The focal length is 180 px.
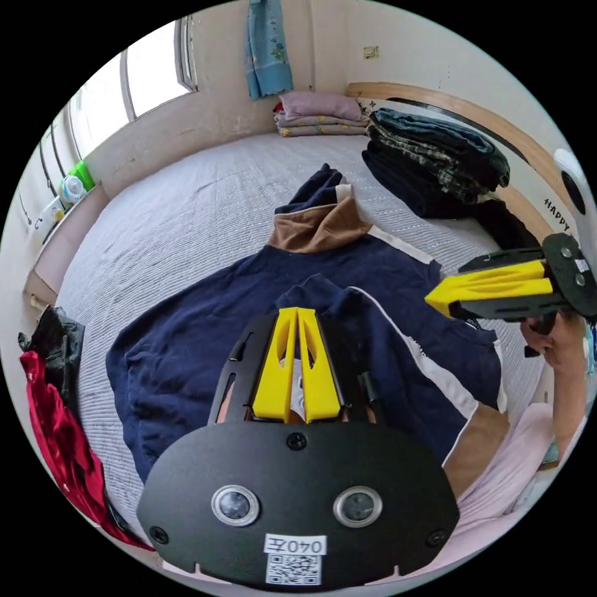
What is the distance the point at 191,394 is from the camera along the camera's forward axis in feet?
0.59

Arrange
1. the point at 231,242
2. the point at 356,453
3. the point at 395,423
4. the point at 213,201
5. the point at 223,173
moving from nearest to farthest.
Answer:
the point at 356,453 < the point at 395,423 < the point at 231,242 < the point at 213,201 < the point at 223,173

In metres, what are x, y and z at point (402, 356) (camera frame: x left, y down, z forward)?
(-0.124, 0.067, 0.192)

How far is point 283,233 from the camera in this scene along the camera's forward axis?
31.6 centimetres

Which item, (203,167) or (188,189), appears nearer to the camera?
(188,189)

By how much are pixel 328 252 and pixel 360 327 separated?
0.15 m

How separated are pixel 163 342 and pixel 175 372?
0.06m

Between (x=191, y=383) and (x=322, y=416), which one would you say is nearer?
(x=322, y=416)

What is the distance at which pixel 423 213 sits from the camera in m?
0.37

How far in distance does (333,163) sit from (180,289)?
27.50 inches

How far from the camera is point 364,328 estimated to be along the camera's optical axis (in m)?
0.21

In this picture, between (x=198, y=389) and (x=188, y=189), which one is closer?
(x=198, y=389)

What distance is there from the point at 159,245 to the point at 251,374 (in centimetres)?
50.5

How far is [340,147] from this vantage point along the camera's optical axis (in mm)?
727

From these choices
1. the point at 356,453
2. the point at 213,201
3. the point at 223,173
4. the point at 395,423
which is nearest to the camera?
the point at 356,453

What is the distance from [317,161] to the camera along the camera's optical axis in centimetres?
57.9

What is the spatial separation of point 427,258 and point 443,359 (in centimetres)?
19.1

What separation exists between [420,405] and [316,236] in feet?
1.03

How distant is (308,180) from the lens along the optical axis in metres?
0.41

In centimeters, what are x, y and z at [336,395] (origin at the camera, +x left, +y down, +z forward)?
(-1.4, 3.9, 6.6)

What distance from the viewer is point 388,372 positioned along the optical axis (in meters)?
0.18

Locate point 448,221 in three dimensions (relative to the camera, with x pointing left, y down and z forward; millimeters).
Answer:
(-435, -245, 380)

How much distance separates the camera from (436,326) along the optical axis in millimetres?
221
